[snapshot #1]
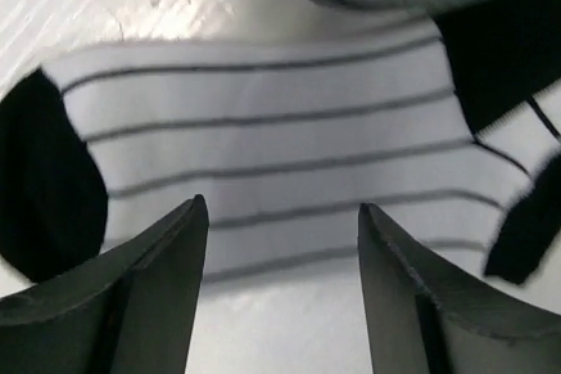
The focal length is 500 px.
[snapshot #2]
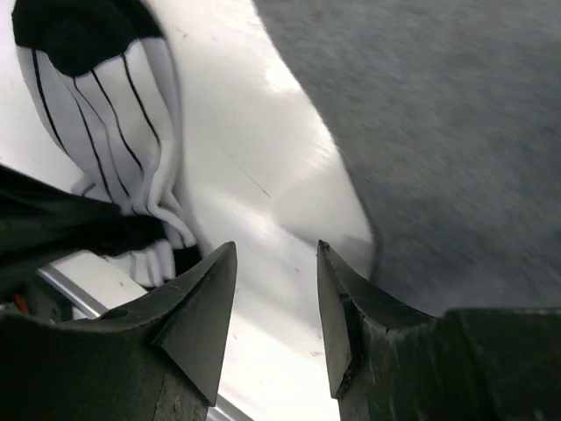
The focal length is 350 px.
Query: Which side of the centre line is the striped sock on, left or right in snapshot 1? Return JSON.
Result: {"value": "right"}
